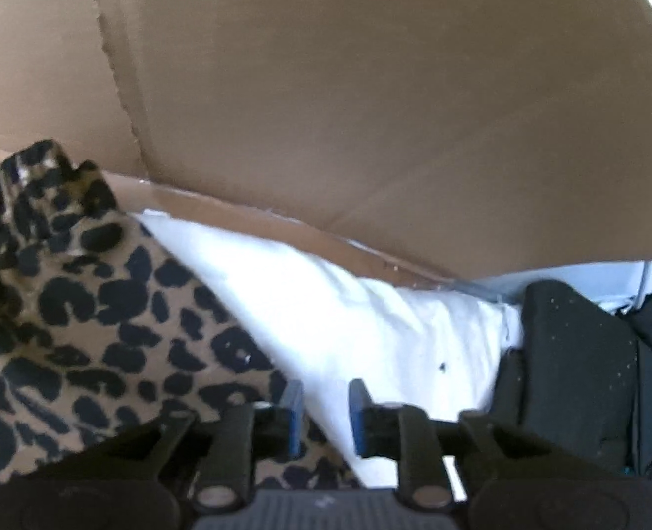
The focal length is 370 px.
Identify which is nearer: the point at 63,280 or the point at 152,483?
the point at 152,483

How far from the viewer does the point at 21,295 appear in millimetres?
109

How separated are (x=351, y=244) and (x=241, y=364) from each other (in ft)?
0.378

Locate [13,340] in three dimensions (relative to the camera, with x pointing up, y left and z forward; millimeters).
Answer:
(-26, 123, 102)

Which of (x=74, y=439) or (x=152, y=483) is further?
(x=74, y=439)

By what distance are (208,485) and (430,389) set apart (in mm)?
182

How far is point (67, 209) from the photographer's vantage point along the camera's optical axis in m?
0.123

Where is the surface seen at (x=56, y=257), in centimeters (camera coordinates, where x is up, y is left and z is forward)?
(0.6, 11.1, 12.1)

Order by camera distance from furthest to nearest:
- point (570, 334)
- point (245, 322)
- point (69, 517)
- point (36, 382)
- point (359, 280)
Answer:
point (570, 334) → point (359, 280) → point (245, 322) → point (36, 382) → point (69, 517)

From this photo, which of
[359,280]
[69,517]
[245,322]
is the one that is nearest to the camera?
[69,517]

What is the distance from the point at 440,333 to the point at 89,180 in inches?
8.67

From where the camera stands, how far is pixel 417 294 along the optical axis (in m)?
0.230

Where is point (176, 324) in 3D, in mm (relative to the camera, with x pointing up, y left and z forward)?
(-23, 62, 140)

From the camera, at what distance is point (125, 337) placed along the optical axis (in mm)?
130

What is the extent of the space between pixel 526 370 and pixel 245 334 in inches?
8.52

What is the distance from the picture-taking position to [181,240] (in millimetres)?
175

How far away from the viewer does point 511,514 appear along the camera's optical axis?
46 millimetres

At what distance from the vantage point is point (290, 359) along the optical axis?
174 mm

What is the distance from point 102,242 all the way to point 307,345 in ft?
0.363

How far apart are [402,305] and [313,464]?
109 millimetres

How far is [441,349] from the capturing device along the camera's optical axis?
22.7cm

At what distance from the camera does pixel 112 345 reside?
0.126 m

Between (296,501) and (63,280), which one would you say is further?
(63,280)
